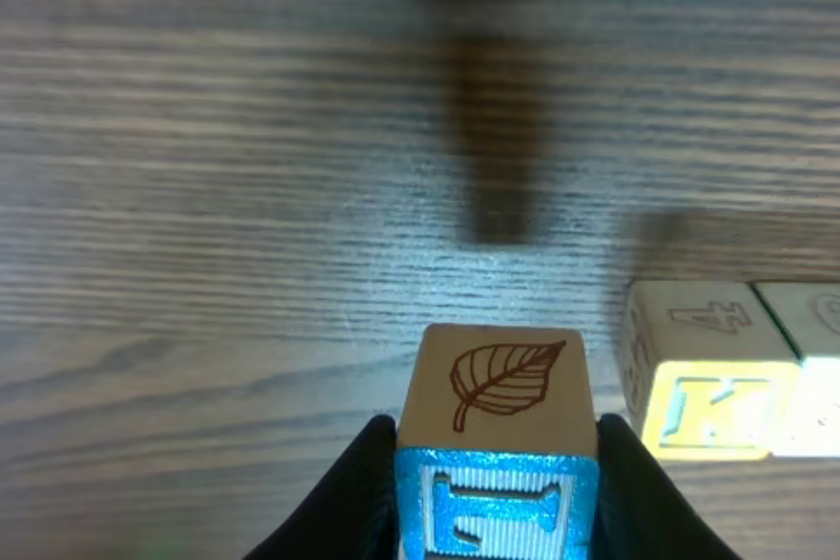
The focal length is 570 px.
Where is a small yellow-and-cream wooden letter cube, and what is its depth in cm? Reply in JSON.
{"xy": [704, 353], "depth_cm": 11.9}
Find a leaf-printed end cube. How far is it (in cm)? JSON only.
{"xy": [495, 431], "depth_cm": 8.2}
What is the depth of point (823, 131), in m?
0.123
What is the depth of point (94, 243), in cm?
14.1
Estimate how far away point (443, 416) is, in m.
0.084
